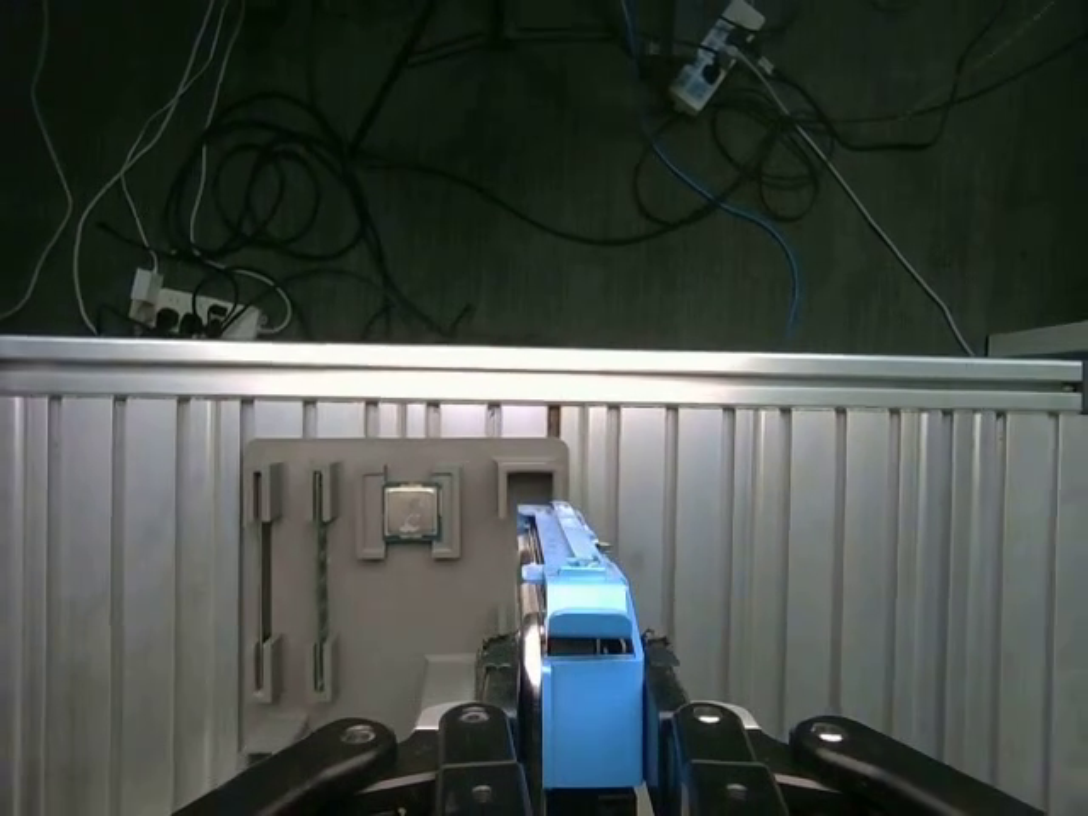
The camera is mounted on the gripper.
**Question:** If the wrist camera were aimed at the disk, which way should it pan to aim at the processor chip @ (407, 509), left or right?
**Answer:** left

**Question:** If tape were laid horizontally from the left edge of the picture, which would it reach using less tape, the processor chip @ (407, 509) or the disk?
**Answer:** the processor chip

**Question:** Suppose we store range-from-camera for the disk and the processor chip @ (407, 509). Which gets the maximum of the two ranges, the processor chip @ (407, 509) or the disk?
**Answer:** the processor chip

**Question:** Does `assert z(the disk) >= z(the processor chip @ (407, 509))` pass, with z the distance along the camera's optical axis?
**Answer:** no

